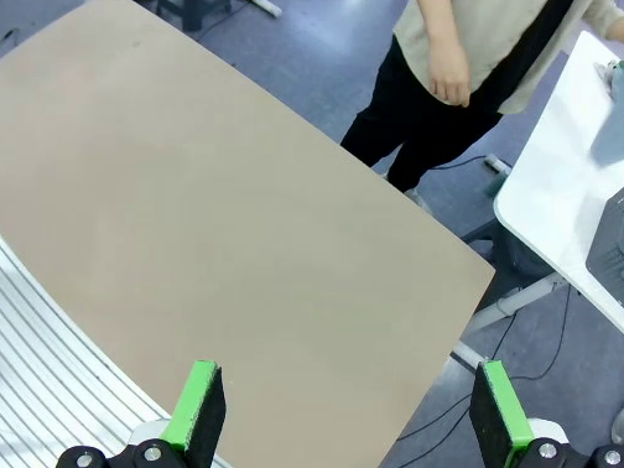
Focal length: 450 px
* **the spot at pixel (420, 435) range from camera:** 156 cm
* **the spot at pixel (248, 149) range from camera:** 87 cm
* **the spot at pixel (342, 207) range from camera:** 85 cm
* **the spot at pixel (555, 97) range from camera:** 118 cm
